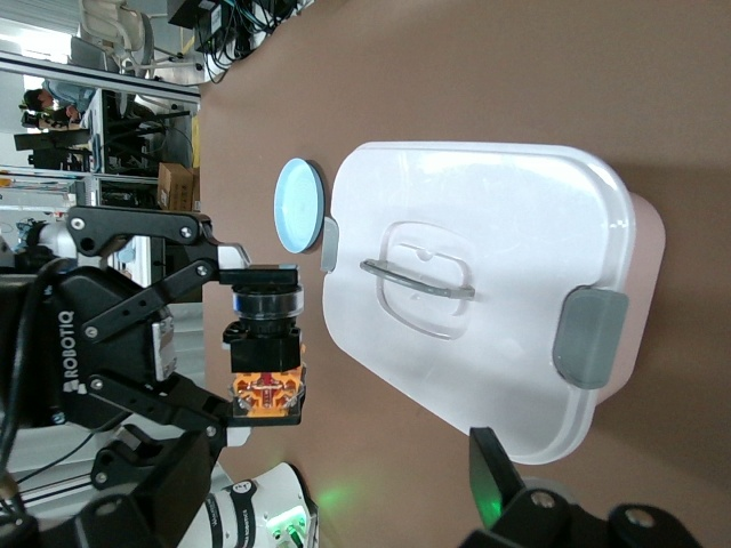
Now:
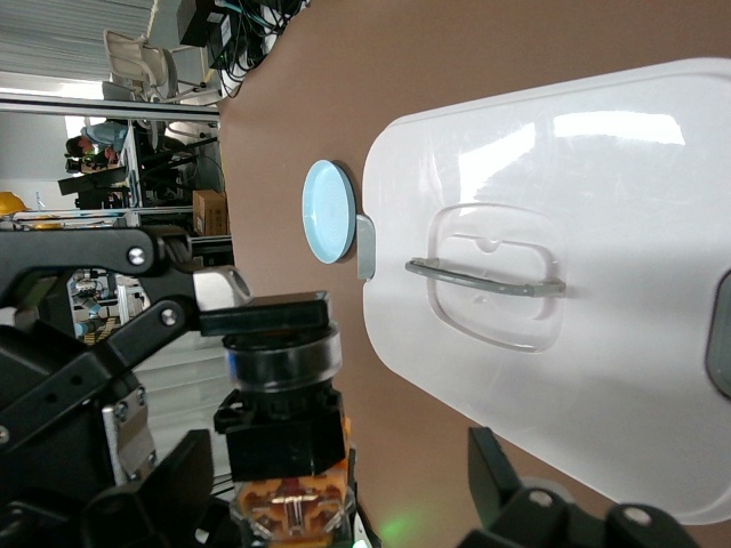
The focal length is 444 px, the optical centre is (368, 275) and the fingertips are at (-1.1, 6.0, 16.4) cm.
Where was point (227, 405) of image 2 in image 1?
[230, 329]
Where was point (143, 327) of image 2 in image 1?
[185, 275]
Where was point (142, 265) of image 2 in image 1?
[189, 238]
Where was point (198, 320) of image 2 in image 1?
[218, 274]
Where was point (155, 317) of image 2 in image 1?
[194, 270]
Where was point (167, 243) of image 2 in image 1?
[203, 225]
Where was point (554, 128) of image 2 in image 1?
[478, 175]
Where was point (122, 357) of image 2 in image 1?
[171, 292]
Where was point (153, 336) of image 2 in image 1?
[191, 281]
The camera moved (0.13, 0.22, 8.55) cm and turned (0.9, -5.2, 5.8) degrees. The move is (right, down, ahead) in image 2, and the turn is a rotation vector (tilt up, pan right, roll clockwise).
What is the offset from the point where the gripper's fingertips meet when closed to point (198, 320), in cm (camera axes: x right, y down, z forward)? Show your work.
In image 1: (218, 274)
Lens distortion: small
Corrected for the turn = (218, 274) rotated by (-0.9, 5.2, -5.8) degrees = (263, 294)
Parallax in x = 263 - 198 = 65 px
Pixels from centre = 263 - 368 = -105 px
Depth = (focal length * move right - pixels from centre * move ahead) / parallax = (444 * 0.13 - (-105) * 8.55) / 65 = (57.72 - (-897.75)) / 65 = 955.47 / 65 = 14.7 cm
Right of the camera = (x - centre x) * depth / focal length = (198 - 368) * 14.7 / 444 = -5.6 cm
Down from the camera = (y - centre y) * depth / focal length = (320 - 275) * 14.7 / 444 = 1.5 cm
From the fingertips = (right, down, depth) - fingertips = (-5.6, 1.5, 14.7) - (-1.1, 6.0, 16.4) = (-4.5, -4.5, -1.7) cm
Between the fingers? no
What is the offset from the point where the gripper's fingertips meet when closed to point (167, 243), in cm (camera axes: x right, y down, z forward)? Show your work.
In image 1: (203, 225)
Lens distortion: small
Corrected for the turn = (203, 225) rotated by (-0.9, 5.2, -5.8) degrees = (244, 248)
Parallax in x = 244 - 167 = 77 px
Pixels from centre = 244 - 368 = -124 px
Depth = (focal length * move right - pixels from centre * move ahead) / parallax = (444 * 0.13 - (-124) * 8.55) / 77 = (57.72 - (-1060.2)) / 77 = 1117.92 / 77 = 14.5 cm
Right of the camera = (x - centre x) * depth / focal length = (167 - 368) * 14.5 / 444 = -6.6 cm
Down from the camera = (y - centre y) * depth / focal length = (243 - 275) * 14.5 / 444 = -1.0 cm
From the fingertips = (right, down, depth) - fingertips = (-6.6, -1.0, 14.5) - (-1.1, 6.0, 16.4) = (-5.5, -7.0, -1.9) cm
Between the fingers? no
